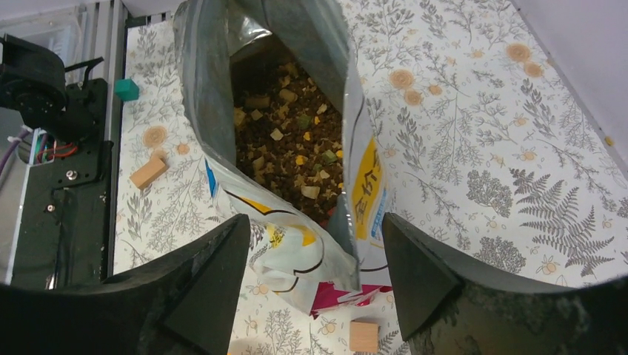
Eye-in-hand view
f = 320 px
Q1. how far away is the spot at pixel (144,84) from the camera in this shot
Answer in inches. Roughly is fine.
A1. 22 inches

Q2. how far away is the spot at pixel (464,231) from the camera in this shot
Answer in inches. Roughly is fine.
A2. 16 inches

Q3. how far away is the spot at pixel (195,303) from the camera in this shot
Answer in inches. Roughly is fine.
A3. 3 inches

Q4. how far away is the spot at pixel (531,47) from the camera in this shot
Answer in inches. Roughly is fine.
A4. 21 inches

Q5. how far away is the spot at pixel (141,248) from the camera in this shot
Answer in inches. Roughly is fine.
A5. 17 inches

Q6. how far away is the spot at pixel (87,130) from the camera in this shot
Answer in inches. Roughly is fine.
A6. 19 inches

